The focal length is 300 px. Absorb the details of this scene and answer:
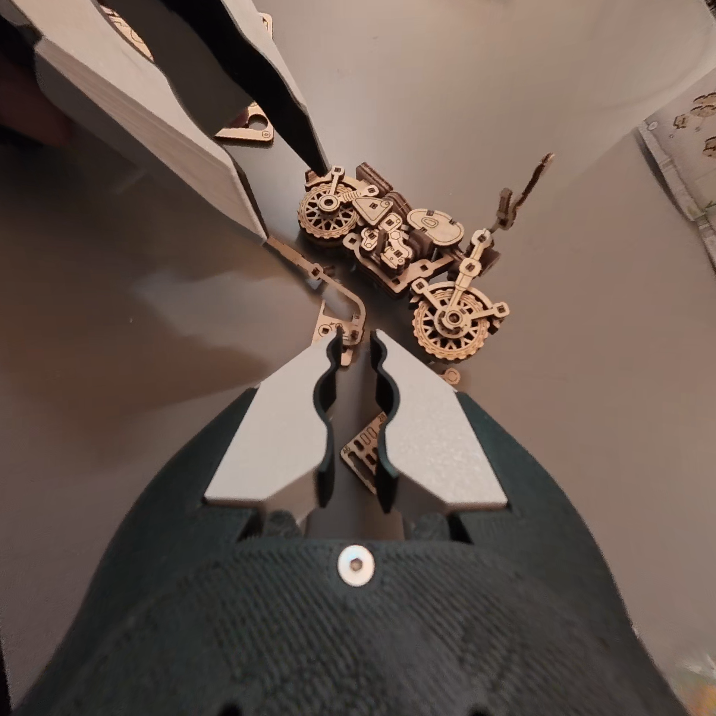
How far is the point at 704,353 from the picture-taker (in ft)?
0.648

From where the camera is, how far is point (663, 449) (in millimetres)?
179

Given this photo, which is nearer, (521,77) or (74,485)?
(74,485)

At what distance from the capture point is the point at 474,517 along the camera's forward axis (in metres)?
0.061

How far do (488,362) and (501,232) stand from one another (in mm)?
85

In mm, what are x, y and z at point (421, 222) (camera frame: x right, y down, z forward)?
(30, -65, 144)

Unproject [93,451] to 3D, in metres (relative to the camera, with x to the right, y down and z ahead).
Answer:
(-0.117, 0.041, 0.133)

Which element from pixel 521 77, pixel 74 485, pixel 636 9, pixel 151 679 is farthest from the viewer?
pixel 636 9

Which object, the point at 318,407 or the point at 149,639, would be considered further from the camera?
the point at 318,407

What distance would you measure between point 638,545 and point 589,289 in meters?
0.149

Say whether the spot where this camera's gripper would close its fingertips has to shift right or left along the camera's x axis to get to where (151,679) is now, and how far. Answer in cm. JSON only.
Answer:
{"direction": "left", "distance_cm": 2.7}

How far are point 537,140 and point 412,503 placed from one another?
0.845ft

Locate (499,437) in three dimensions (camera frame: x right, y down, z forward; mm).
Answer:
(37, 21, 79)

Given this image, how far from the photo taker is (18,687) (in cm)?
11.4

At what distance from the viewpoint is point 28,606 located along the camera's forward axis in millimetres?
119

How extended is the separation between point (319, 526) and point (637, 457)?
0.186m

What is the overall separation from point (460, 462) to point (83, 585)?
0.161 m

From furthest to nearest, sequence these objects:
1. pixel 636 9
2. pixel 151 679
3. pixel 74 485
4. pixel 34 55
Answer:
pixel 636 9
pixel 74 485
pixel 34 55
pixel 151 679

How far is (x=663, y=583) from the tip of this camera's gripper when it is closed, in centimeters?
21.5

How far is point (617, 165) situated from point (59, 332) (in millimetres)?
359

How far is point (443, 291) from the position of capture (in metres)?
0.140

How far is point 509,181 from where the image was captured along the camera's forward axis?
19.9 centimetres

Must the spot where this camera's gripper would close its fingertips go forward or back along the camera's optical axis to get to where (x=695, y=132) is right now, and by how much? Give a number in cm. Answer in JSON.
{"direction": "forward", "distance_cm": 4.9}

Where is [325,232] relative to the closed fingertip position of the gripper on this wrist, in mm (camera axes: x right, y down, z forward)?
(-17, -50, 0)

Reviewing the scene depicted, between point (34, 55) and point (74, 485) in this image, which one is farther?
point (74, 485)

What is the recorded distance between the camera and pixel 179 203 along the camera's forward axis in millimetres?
160

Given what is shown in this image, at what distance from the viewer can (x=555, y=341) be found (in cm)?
18.2
